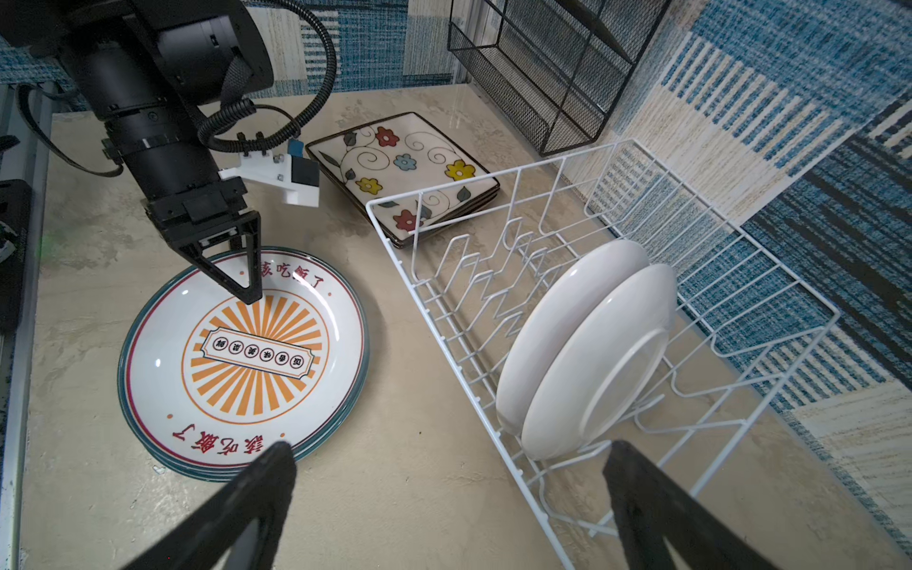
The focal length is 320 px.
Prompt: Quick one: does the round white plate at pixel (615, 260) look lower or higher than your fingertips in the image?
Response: Higher.

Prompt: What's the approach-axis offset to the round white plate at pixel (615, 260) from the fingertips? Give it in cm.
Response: About 16.6 centimetres.

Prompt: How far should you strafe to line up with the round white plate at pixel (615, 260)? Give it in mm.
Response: 125 millimetres right.

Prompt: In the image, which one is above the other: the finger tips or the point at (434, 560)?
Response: The finger tips.

